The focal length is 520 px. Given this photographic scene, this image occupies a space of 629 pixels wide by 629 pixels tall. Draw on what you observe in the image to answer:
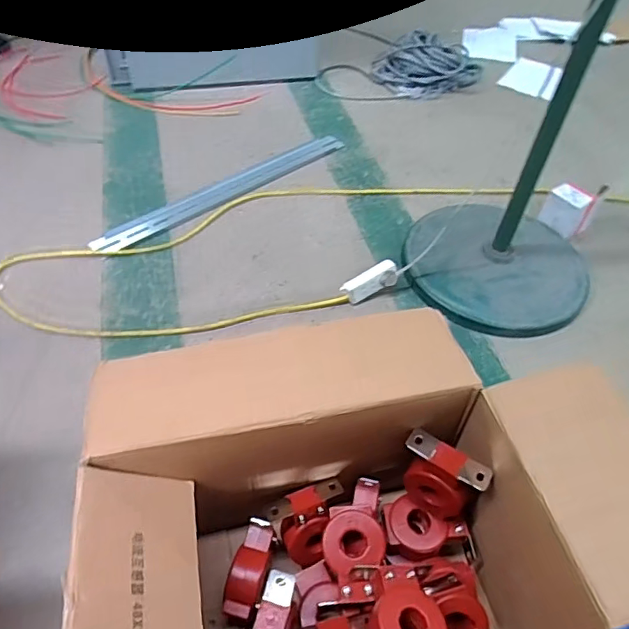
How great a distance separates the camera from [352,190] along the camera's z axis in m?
1.34

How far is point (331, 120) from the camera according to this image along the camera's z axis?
5.050 ft

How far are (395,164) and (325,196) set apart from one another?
0.830ft

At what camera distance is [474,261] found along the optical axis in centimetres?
112.3

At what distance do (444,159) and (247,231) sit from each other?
0.62 meters

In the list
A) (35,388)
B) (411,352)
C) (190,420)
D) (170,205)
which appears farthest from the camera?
(170,205)

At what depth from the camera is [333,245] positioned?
1.20 m

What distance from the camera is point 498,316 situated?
3.358 feet

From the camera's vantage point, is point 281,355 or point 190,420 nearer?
point 190,420

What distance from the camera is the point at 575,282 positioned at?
1.14 m

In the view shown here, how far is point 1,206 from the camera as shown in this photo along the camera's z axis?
4.042ft

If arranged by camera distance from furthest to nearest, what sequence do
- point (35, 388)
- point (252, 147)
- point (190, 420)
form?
point (252, 147) > point (35, 388) > point (190, 420)

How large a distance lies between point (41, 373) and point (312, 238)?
63.4 cm

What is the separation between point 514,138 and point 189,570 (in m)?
1.40

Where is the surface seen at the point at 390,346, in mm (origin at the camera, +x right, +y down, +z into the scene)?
(102, 44, 695)

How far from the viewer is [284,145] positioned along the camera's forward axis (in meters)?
1.45

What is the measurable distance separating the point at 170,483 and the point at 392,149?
116.6 centimetres

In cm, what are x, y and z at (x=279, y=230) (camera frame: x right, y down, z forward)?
(-8.3, -19.9, 122.2)

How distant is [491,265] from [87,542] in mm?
918

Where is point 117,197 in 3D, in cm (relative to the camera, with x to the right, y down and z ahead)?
(-48.6, -28.8, 127.1)

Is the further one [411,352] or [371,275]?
[371,275]

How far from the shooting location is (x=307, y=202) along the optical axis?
4.258ft

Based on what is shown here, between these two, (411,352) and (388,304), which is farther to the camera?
(388,304)
